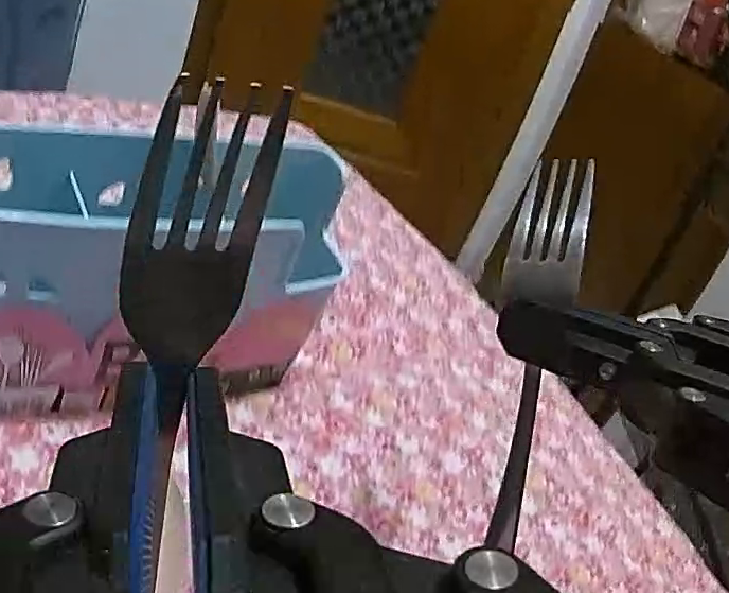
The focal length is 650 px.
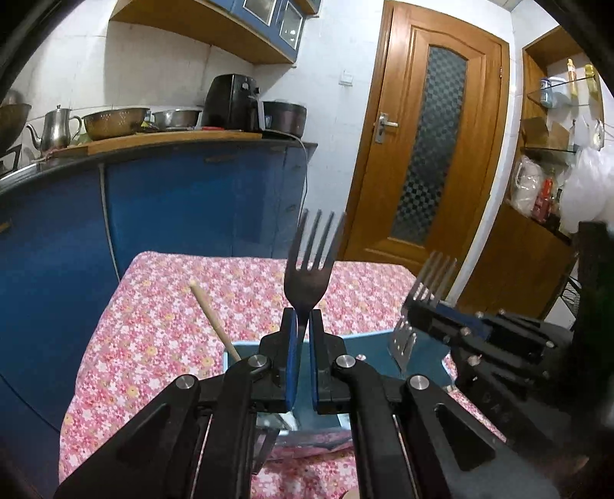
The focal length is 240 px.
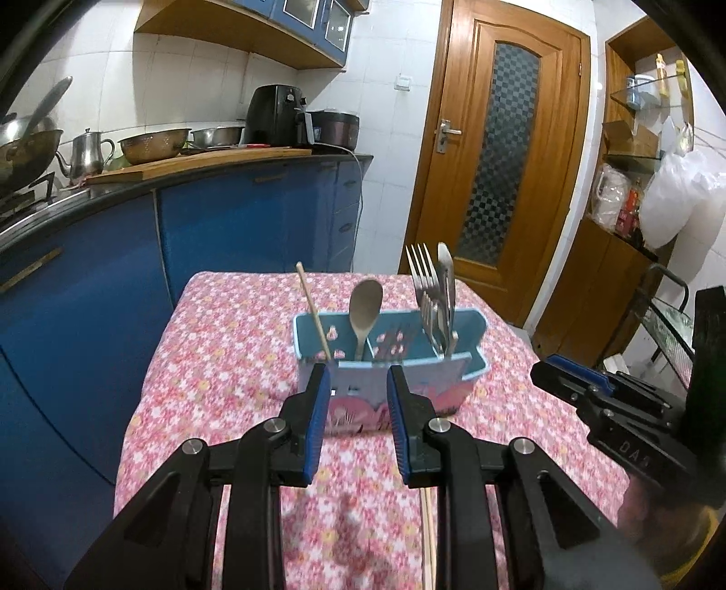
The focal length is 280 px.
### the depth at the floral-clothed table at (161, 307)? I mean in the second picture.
Approximately 273mm.

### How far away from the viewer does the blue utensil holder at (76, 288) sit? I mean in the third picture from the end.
I'd estimate 218mm.

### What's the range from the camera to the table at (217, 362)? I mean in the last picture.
Looks like 300mm.

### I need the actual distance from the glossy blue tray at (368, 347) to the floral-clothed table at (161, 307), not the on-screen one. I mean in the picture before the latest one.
Approximately 266mm.

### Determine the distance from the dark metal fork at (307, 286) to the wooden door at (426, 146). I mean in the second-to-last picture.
The distance is about 1367mm.

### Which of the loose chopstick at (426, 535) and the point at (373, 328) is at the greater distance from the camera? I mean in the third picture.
It's the point at (373, 328).

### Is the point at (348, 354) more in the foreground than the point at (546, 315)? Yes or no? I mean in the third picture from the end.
No

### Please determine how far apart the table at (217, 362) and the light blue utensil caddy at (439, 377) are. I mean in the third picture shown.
Looks like 252mm.

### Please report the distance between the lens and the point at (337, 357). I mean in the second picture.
82mm.

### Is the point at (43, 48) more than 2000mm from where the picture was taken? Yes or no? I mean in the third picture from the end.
No

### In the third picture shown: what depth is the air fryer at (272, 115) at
Its depth is about 864mm.

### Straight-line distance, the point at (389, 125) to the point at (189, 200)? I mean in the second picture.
About 1112mm.

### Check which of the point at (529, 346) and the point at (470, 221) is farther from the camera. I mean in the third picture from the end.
The point at (470, 221) sits farther back.

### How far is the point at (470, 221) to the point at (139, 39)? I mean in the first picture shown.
Just about 1006mm.

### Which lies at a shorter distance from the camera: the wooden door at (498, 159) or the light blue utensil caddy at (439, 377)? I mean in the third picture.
Closer: the light blue utensil caddy

